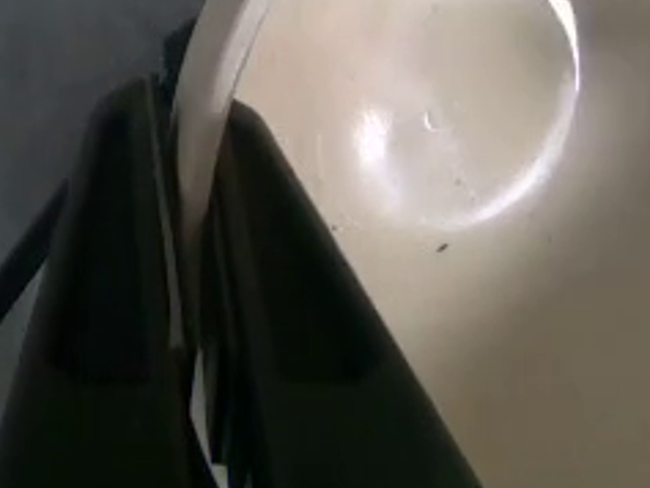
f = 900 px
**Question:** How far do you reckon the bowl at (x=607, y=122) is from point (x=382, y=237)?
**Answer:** 5.1cm.

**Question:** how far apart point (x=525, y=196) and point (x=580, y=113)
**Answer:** 1.9cm.

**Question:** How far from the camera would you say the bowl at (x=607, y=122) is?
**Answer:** 19.1cm.

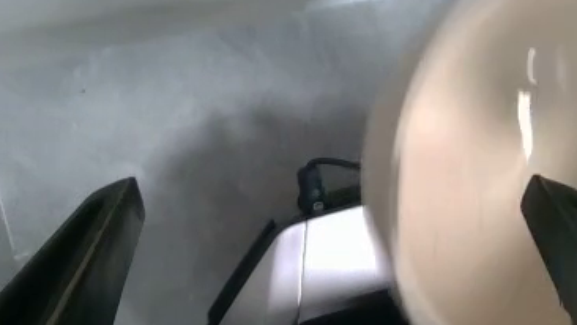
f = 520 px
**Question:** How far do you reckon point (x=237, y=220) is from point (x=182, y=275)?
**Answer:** 11.0cm.

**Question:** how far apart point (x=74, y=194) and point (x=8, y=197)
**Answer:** 8.3cm.

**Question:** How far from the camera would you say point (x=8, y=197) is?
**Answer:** 67.1cm.

